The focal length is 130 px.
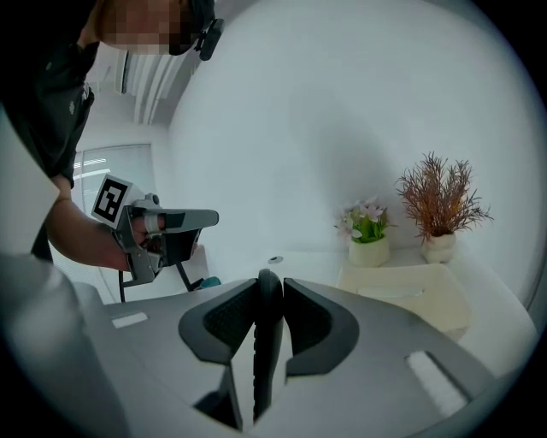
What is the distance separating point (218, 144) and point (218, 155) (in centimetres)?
7.8

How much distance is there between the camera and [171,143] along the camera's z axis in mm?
1480

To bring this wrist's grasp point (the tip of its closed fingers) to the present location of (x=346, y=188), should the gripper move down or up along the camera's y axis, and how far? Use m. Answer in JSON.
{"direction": "up", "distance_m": 0.153}

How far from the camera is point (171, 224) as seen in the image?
150mm

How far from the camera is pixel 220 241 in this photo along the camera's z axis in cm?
105.9

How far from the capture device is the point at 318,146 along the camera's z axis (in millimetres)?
433

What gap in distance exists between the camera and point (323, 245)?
0.515 metres

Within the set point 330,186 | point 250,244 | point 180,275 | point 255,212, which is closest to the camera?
point 330,186

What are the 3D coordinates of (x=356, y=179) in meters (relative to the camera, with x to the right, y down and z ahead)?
(0.283, -0.128, 0.384)

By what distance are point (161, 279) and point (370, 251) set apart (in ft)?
7.033

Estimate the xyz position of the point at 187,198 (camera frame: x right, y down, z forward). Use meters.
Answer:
(-0.995, -0.220, 1.332)

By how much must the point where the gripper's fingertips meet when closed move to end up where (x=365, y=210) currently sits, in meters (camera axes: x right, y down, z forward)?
(0.256, -0.072, 0.200)

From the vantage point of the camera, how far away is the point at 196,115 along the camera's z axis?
35.62 inches

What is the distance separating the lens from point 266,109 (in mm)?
511

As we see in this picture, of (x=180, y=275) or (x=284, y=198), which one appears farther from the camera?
(x=180, y=275)

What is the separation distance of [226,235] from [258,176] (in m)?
0.562

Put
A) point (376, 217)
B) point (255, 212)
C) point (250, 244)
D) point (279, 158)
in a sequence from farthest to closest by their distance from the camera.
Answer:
point (250, 244) → point (255, 212) → point (279, 158) → point (376, 217)

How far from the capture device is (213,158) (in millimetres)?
850

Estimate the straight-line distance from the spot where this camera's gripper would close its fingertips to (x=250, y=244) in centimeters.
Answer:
71.6

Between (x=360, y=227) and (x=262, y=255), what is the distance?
0.572m

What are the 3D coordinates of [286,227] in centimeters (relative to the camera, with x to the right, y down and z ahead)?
(6.4, 4.8, 60.8)

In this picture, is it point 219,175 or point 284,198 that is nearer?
point 284,198

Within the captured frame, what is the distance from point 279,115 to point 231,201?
0.570 metres

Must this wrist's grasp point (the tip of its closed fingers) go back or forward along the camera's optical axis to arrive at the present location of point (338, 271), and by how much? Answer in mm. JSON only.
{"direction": "forward", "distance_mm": 245}

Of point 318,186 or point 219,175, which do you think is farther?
point 219,175

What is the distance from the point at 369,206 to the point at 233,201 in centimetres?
72.2

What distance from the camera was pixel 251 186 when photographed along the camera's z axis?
0.682 meters
